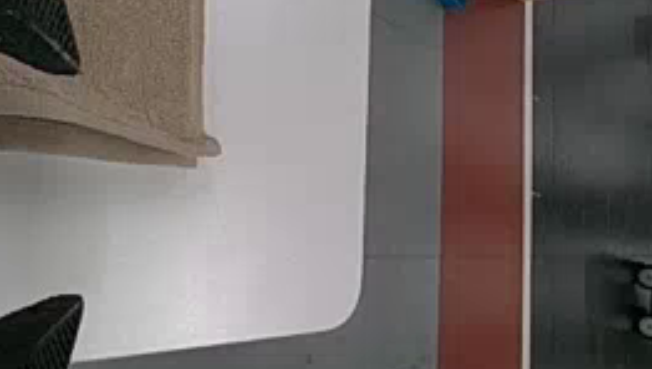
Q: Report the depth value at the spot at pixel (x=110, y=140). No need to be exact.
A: Approximately 28 cm.
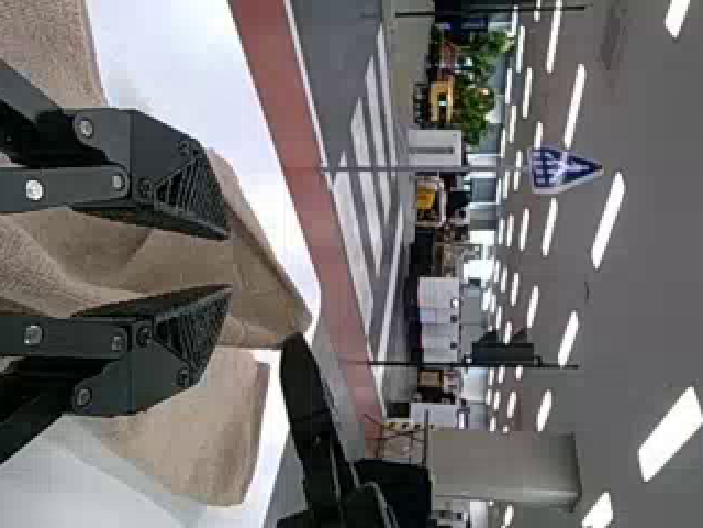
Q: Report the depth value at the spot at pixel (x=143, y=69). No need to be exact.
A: Approximately 39 cm.
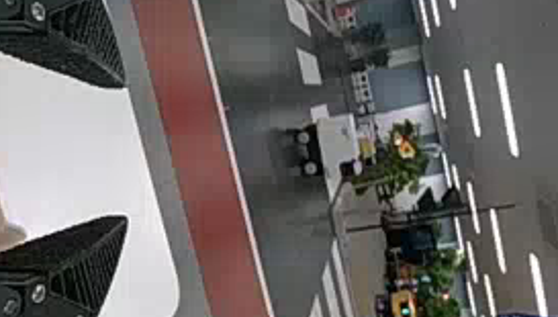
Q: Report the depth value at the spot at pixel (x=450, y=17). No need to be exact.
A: Approximately 856 cm.
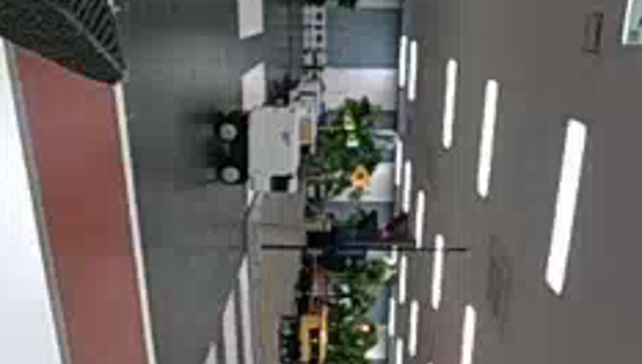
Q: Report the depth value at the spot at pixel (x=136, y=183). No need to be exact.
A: Approximately 323 cm.
